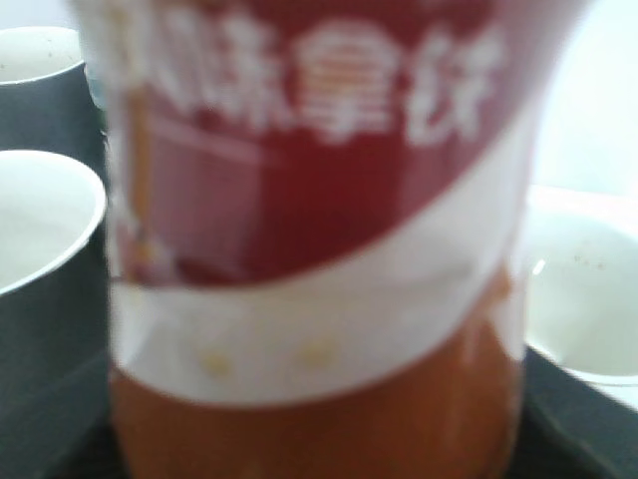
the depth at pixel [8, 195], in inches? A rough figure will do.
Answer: I'd say 7 in.
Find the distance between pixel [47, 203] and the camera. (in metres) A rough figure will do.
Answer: Around 0.18 m.
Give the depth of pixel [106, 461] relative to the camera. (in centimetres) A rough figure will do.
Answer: It's 6 cm away.
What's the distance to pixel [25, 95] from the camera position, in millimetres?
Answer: The camera is 224 mm from pixel [25, 95].
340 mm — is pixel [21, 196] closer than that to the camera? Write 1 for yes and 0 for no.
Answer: 1
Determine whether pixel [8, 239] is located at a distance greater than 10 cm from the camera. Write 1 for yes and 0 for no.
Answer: 1
